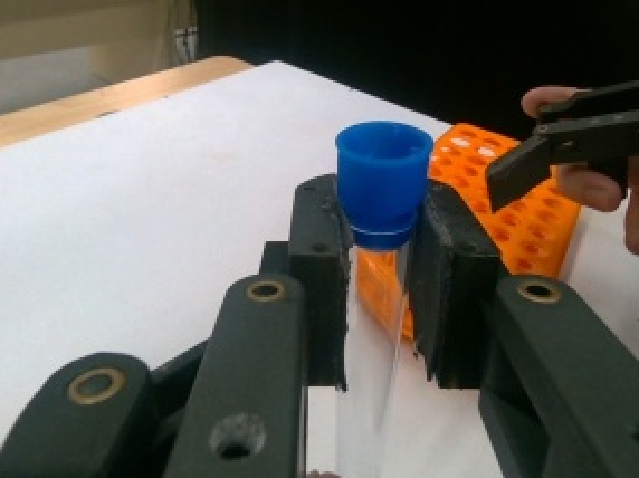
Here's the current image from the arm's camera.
the blue cap breadth - 0.017 m
the blue cap end-to-end length - 0.025 m
the blue cap distance from lens - 0.098 m
